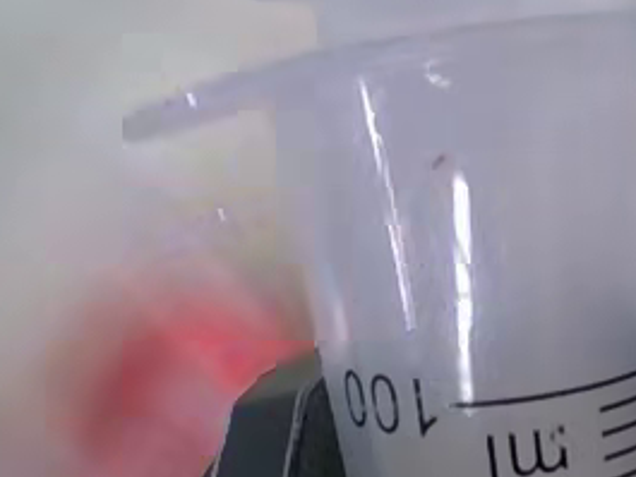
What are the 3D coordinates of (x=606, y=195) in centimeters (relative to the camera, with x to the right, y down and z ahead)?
(2.3, -0.3, 7.4)

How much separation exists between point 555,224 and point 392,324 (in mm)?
15

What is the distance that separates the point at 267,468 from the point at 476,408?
0.02m

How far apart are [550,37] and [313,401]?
0.124 ft

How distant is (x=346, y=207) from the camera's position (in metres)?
0.08

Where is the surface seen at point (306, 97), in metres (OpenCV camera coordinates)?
(-0.001, -0.011, 0.079)

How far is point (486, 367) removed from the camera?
0.07m

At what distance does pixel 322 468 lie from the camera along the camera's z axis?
0.08 m

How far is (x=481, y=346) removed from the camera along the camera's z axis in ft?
0.24

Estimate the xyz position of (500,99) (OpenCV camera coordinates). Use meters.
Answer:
(0.014, -0.011, 0.073)

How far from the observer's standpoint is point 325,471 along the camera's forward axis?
3.19 inches

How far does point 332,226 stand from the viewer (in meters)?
0.08

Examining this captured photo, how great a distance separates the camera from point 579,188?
0.07 m

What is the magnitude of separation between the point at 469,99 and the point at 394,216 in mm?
11

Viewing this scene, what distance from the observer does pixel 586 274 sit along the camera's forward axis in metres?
0.07

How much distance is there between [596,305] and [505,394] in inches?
0.40

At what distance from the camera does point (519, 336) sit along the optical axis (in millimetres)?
73
